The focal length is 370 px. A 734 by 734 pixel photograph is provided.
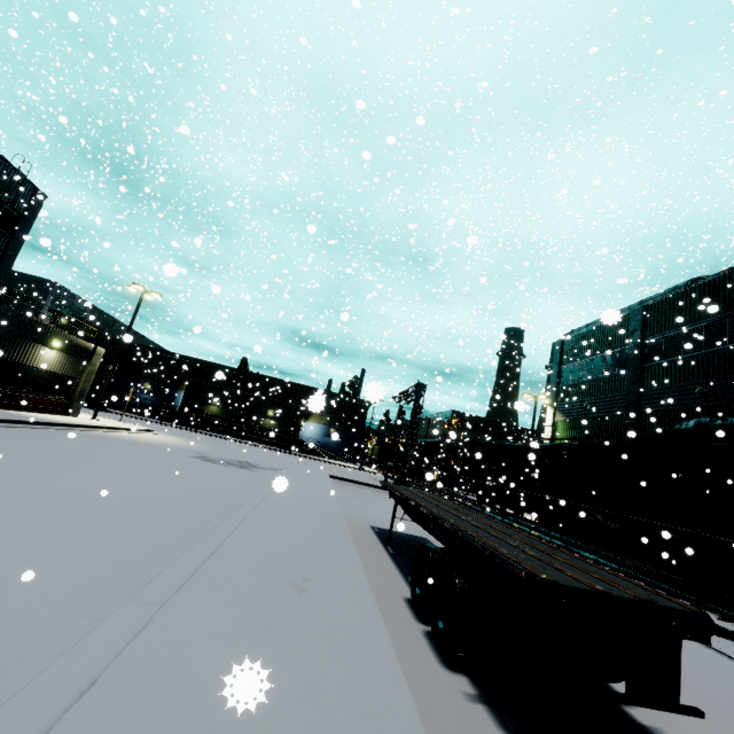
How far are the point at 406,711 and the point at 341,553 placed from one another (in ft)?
14.3

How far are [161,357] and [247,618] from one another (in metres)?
65.4

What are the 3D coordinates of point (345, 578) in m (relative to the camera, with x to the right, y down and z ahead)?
(-0.34, 3.42, 5.93)

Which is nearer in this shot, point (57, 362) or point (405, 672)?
point (405, 672)

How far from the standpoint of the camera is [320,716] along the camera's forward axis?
2.80 meters

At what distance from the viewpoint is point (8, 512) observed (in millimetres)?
6109

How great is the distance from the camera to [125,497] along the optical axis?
28.6 ft

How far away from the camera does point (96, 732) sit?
224cm

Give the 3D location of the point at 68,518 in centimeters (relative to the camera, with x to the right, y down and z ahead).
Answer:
(-525, 267, 645)

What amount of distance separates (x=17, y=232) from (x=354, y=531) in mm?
31739

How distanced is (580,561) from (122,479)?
1136 cm

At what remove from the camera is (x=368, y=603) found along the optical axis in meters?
5.12

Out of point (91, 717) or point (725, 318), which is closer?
point (91, 717)

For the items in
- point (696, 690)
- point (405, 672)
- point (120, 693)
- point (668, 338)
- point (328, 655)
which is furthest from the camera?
point (668, 338)

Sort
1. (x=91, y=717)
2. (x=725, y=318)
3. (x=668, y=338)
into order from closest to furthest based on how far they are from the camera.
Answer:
(x=91, y=717) → (x=725, y=318) → (x=668, y=338)

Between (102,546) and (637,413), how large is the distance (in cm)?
2577

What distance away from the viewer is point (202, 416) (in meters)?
49.1

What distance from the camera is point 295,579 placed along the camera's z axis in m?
5.37

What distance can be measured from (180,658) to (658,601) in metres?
5.07

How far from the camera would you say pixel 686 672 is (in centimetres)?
622

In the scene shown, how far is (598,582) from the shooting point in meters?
4.54

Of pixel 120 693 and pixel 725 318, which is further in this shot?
pixel 725 318

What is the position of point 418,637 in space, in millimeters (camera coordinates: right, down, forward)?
(772, 4085, 5551)
